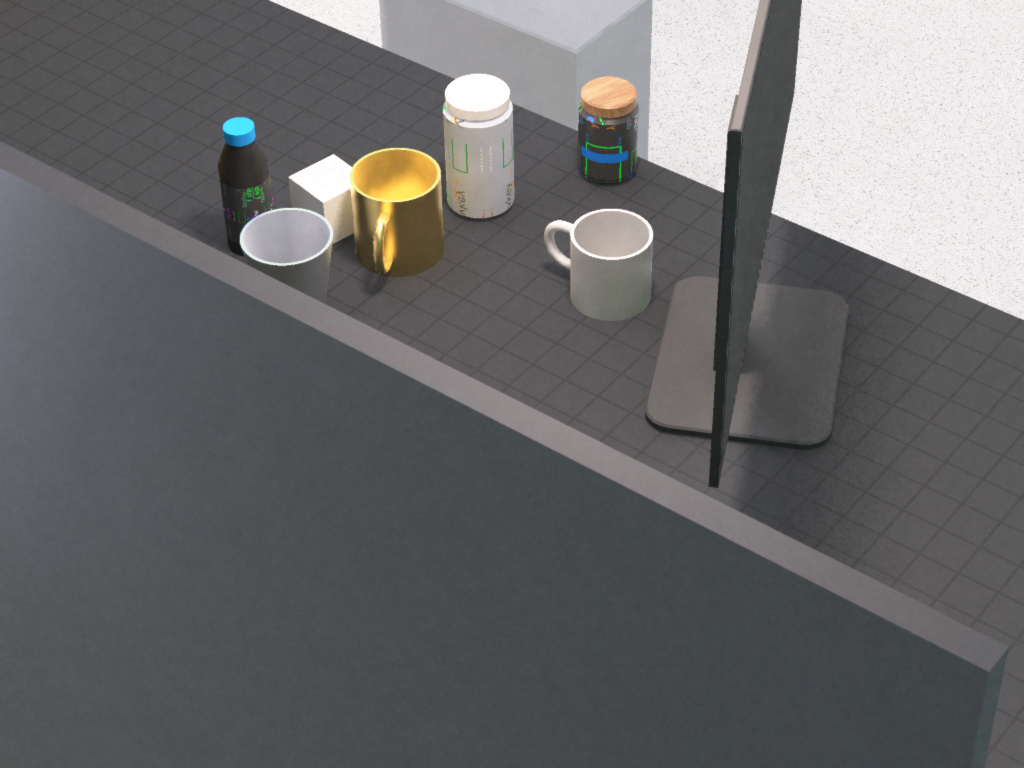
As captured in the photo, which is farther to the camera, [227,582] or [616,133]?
[616,133]

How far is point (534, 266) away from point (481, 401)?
3.172 feet

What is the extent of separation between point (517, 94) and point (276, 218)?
1.493 meters

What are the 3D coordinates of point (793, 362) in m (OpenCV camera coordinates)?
(0.262, -0.020, 2.042)

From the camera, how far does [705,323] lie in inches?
82.11

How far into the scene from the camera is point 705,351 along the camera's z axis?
2056 mm

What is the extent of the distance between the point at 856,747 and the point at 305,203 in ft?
3.812

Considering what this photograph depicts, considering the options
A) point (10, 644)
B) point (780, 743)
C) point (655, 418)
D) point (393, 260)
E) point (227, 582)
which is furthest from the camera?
point (393, 260)

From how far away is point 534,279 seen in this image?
2.155 m

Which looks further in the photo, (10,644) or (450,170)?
(450,170)

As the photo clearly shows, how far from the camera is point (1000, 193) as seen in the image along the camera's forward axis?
372.1cm

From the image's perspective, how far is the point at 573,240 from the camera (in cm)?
207.9

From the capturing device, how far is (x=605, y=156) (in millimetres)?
2238

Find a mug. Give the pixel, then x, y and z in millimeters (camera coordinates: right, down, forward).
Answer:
[607,262], at (90, -114, 2059)

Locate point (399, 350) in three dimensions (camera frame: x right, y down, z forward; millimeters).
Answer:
(-64, -19, 1245)

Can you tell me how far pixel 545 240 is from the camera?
2.135m

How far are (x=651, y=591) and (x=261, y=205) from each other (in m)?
1.048

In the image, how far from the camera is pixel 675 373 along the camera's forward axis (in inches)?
80.04
